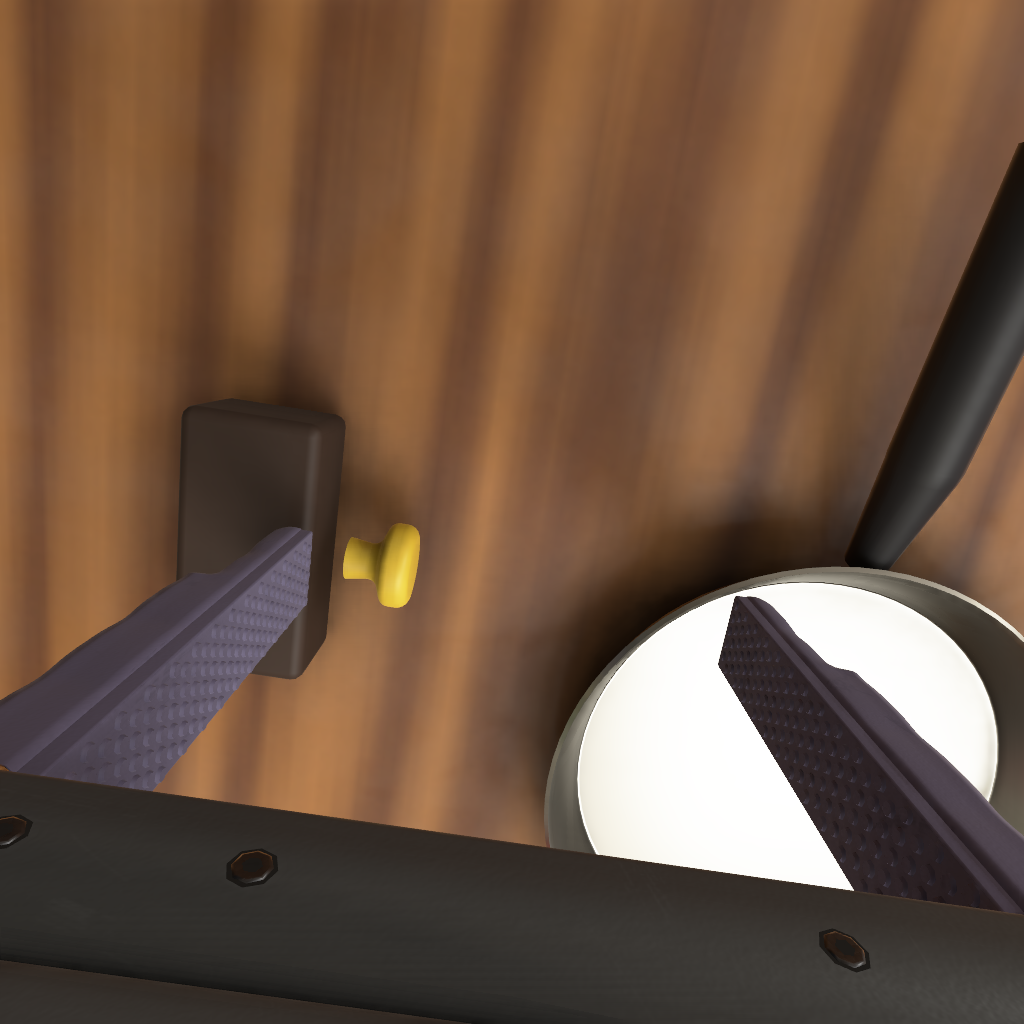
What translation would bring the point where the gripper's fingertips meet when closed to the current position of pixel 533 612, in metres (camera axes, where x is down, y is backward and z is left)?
(0.011, -0.048, -0.006)

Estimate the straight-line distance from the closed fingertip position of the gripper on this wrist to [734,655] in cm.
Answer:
6.5

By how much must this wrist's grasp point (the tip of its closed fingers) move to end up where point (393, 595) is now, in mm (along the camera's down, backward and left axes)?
(0, -8, 40)

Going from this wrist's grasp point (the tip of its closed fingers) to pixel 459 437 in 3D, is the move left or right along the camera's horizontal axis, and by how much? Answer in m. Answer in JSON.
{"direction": "left", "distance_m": 0.021}

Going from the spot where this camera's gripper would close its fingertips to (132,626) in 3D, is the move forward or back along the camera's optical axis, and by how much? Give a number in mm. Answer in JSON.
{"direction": "back", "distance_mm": 78}

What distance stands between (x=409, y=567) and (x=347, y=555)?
0.070 ft

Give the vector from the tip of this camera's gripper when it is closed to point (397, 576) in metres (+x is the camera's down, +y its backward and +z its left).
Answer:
(-0.006, -0.005, 0.038)

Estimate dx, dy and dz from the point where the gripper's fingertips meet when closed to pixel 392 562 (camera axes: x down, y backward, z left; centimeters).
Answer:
(-1.1, -0.5, 4.0)

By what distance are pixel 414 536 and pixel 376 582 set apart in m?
0.02

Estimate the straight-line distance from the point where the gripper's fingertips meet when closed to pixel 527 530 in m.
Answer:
0.04

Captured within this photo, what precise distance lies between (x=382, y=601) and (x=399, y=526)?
25mm

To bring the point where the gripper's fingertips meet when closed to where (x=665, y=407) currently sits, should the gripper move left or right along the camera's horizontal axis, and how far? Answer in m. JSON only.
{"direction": "right", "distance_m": 0.051}

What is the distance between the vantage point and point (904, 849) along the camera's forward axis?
11.2cm

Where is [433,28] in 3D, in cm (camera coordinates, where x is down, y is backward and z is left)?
(-14.9, -20.8, 2.4)

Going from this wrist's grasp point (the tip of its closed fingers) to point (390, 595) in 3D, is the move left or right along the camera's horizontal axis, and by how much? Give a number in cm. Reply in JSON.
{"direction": "left", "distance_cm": 4.1}

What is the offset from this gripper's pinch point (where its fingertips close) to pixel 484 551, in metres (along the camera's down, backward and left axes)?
(-0.012, -0.042, 0.012)

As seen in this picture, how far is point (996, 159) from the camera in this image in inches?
8.41

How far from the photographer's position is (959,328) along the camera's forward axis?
0.18 metres

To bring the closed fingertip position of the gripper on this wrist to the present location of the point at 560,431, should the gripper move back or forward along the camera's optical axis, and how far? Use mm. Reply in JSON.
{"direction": "forward", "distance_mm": 31}

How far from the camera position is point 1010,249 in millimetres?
172
